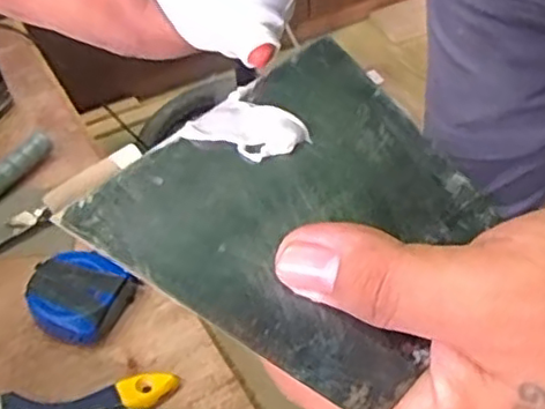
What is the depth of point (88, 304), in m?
0.602
